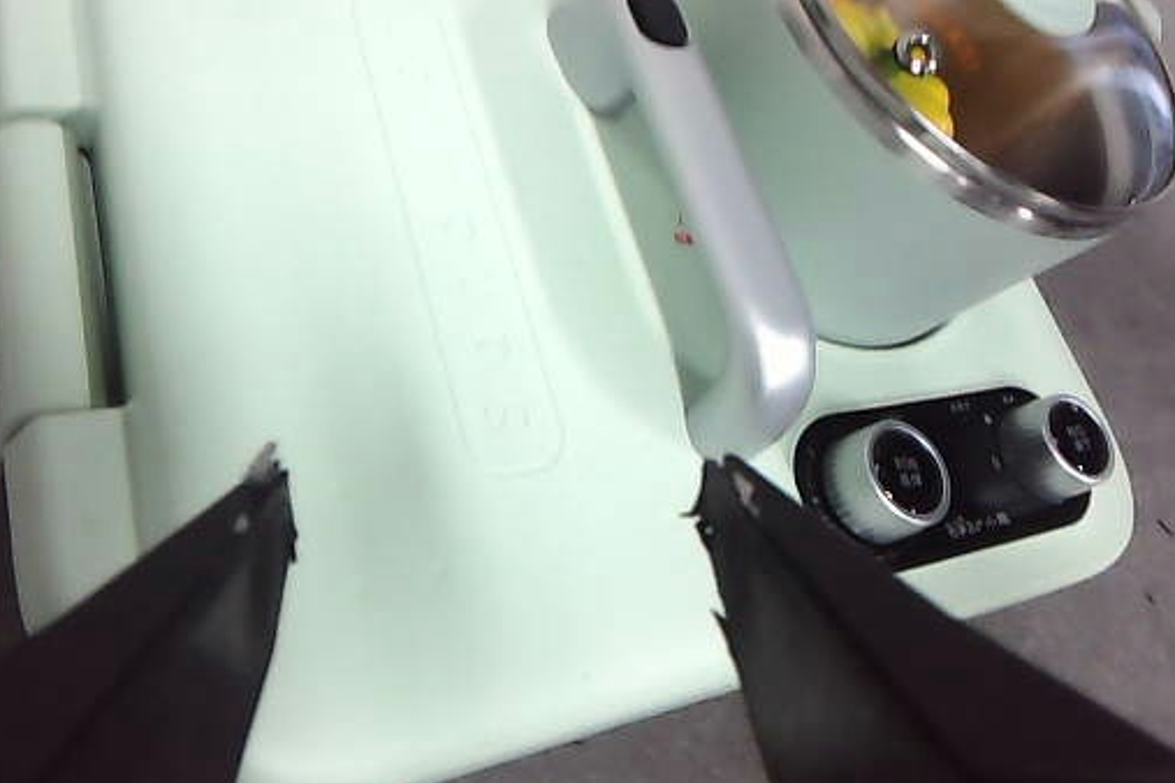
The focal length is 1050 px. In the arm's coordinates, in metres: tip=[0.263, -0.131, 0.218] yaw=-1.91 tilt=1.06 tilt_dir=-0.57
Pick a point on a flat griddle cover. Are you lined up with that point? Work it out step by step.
Flat griddle cover: pixel (346, 286)
Spot straight below the gripper: (303, 672)
Error right in the picture ≈ -0.001 m
Error up in the picture ≈ 0.088 m
Picture right, in the arm's axes = (cos(yaw), sin(yaw)) = (cos(-1.91), sin(-1.91)) = (-0.333, -0.943)
Picture up, in the arm's axes = (-sin(yaw), cos(yaw)) = (0.943, -0.333)
Move = error right * picture right + error up * picture up = -0.001 * (-0.333, -0.943) + 0.088 * (0.943, -0.333) = (0.083, -0.028) m
New position = tip + move = (0.263, -0.131) + (0.083, -0.028) = (0.346, -0.159) m
Length of the move = sqrt(0.083^2 + (-0.028)^2) = 0.088 m
Lined up (within 0.02 m)? 0.088 >= 0.02, so no
